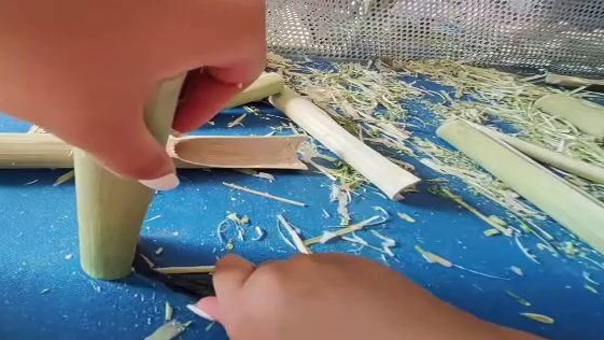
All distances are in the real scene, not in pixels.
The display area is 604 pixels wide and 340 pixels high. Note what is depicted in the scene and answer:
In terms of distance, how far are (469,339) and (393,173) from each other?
18.4 cm

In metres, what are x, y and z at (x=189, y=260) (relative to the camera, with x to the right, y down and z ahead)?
(-0.067, 0.072, 0.216)

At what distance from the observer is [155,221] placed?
227 millimetres

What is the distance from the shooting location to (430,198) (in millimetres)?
353

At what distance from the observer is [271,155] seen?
1.020 feet

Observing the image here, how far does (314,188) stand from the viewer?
0.31 m

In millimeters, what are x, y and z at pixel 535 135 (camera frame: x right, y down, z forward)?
(267, -66, 539)

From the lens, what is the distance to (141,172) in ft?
0.31

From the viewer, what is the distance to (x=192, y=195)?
257 millimetres

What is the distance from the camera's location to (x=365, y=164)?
0.33 meters

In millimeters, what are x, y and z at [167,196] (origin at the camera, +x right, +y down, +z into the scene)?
(-95, 29, 248)

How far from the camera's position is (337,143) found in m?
0.35

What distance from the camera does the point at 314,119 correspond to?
0.37 metres
